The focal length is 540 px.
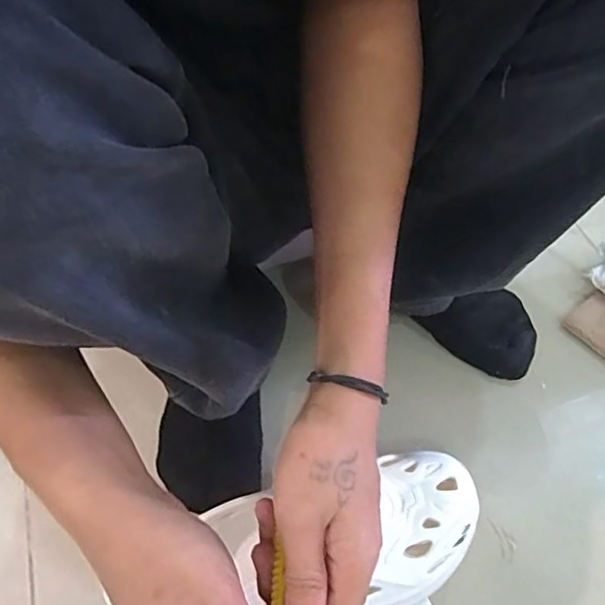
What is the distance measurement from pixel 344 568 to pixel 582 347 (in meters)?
0.355

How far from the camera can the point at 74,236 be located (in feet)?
0.648

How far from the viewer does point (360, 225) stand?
285 millimetres

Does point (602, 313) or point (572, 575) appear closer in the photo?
point (572, 575)

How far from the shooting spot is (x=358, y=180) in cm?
29.1

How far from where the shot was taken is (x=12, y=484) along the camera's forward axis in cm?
52.1

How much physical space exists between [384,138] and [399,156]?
0.50 inches

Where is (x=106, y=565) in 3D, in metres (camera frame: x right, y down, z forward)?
(-0.081, 0.115, 0.245)

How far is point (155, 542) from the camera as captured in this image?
24.3 cm

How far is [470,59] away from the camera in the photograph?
0.297 meters

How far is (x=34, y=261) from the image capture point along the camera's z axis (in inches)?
7.58

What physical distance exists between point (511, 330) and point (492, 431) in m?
0.102

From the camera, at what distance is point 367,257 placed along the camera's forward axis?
28.0 centimetres

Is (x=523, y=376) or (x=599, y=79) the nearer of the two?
(x=599, y=79)

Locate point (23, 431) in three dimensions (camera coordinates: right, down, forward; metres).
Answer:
(-0.127, 0.064, 0.283)

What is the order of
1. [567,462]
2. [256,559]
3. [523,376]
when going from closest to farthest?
[256,559] < [567,462] < [523,376]

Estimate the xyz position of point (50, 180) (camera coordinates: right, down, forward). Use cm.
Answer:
(-6.9, -3.3, 17.9)

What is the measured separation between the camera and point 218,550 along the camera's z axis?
0.244 meters

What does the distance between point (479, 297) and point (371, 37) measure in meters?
0.282

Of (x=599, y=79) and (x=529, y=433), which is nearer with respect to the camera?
(x=599, y=79)

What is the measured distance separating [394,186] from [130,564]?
0.220 meters

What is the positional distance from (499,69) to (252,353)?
22.1 cm

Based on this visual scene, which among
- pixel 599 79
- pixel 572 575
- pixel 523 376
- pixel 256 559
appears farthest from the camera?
pixel 523 376
